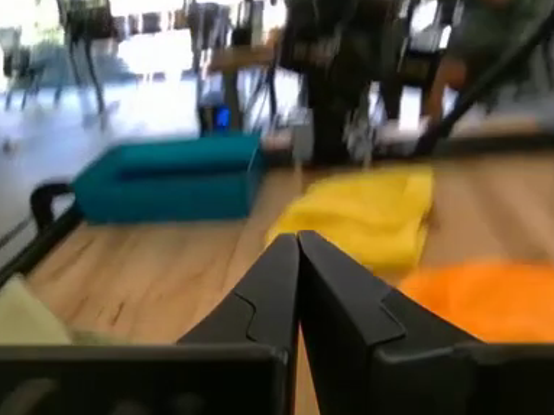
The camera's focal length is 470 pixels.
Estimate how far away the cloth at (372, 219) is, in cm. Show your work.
Physical size ≈ 16.5 cm
Edge pixels: (279, 219), (424, 219)
Apparent size = 424 - 279 = 145 px
Distance from the camera = focal length * physical size / apparent size = 470 * 16.5 / 145 = 53.5 cm
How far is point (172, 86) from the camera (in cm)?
429.6
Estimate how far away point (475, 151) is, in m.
0.733
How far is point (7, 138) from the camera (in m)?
4.274
